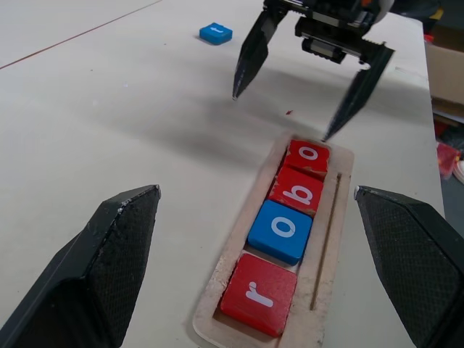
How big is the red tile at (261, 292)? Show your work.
Actual size ≈ 3.2 cm
Edge pixels: (248, 324), (274, 264)
Size in the image = √((274 − 248)² + (324 − 264)²) = 65 px
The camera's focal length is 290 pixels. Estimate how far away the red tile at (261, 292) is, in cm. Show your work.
Distance from the camera = focal length × actual size ÷ size in the image = 290 × 3.2 ÷ 65 = 14.3 cm
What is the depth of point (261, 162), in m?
0.22
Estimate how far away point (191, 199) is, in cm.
18.3
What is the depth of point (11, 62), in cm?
25.9
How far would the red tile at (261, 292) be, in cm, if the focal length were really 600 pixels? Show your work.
Distance from the camera = focal length × actual size ÷ size in the image = 600 × 3.2 ÷ 65 = 29.5 cm
